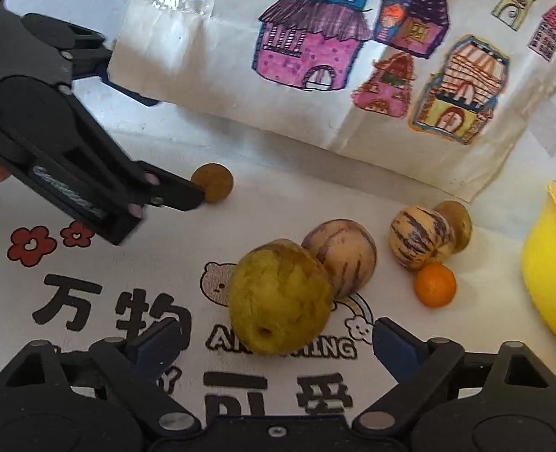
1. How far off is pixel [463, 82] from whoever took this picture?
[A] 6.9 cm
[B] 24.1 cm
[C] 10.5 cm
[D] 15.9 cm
[B]
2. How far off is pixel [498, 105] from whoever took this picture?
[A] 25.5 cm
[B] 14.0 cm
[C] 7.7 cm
[A]
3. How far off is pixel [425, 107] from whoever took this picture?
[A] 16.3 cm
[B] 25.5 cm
[B]
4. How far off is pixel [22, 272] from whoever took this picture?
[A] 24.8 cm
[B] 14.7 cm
[B]
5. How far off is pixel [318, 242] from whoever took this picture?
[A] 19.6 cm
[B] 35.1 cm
[A]
